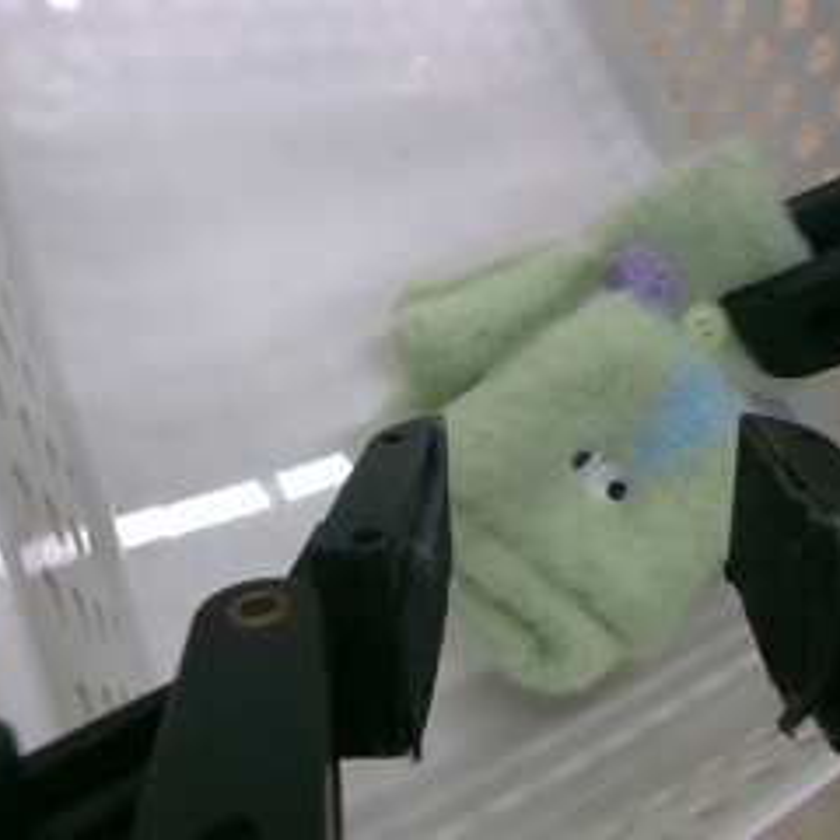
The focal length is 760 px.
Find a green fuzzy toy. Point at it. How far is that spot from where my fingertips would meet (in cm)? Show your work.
Where the fingertips would meet: pixel (600, 470), depth ≈ 11.4 cm
Green fuzzy toy: pixel (589, 376), depth ≈ 15.5 cm
Ahead = object depth − fingertip depth = 15.5 − 11.4 = 4.1 cm
Right of the fingertips ≈ 0.1 cm
Down from the fingertips ≈ -1.6 cm
Total distance = √(ahead² + right² + down²) = √(4.1² + 0.1² + (-1.6)²) = 4.4 cm
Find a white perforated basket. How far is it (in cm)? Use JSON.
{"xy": [166, 180], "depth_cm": 19.9}
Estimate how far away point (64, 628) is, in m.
0.107
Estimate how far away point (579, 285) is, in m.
0.168
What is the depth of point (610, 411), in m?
0.159
